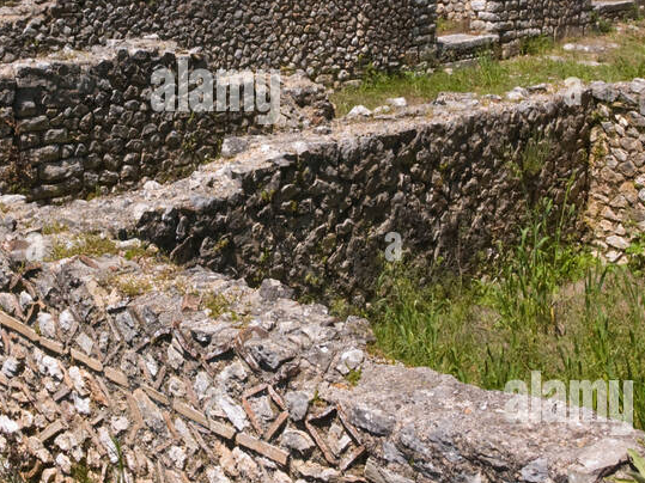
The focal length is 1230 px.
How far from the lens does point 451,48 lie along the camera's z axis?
1514cm

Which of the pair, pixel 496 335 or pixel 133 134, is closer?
pixel 496 335

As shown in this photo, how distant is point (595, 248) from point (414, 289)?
191 cm

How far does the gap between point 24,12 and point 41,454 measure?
23.8 feet

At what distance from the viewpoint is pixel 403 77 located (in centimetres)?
1466

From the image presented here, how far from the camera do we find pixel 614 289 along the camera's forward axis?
315 inches

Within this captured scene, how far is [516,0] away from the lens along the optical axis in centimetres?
1576

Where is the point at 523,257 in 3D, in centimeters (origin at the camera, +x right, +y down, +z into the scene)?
(135, 10, 848)

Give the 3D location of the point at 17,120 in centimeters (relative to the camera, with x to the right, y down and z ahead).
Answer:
(-209, -83, 824)

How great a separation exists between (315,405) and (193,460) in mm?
666

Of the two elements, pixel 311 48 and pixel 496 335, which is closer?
pixel 496 335

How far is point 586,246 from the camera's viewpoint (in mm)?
8959

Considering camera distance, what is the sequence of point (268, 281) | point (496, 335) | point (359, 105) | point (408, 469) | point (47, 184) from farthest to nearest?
point (359, 105) → point (47, 184) → point (496, 335) → point (268, 281) → point (408, 469)

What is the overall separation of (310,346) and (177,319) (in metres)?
0.53

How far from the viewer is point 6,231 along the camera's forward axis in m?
5.46

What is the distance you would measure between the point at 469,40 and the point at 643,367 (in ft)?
31.2

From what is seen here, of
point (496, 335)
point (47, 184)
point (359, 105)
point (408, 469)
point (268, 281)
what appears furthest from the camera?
point (359, 105)

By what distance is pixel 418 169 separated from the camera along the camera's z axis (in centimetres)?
763

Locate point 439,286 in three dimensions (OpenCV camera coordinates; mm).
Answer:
(726, 274, 7824)

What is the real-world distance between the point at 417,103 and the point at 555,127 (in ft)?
16.7

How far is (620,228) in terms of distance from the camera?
883cm

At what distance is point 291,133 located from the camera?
7351 mm

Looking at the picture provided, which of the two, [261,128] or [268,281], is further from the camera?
[261,128]
